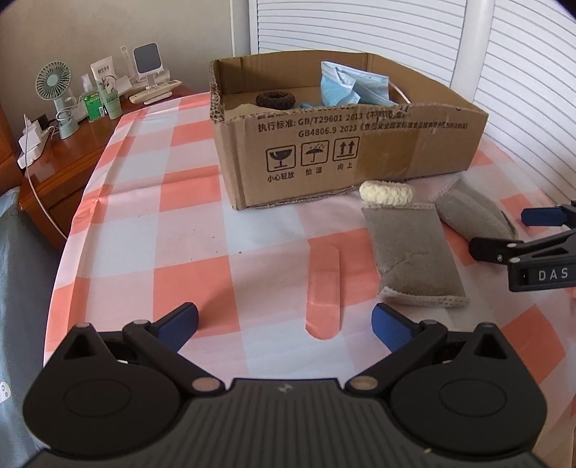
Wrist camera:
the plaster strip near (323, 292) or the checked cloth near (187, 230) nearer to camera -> plaster strip
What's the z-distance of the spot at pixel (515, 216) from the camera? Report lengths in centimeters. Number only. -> 19.8
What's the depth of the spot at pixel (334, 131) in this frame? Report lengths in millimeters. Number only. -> 164
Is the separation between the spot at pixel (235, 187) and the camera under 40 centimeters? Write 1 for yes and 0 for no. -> 1
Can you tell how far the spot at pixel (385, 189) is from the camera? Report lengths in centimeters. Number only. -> 17.9
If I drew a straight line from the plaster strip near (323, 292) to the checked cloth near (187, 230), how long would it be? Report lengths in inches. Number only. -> 4.2
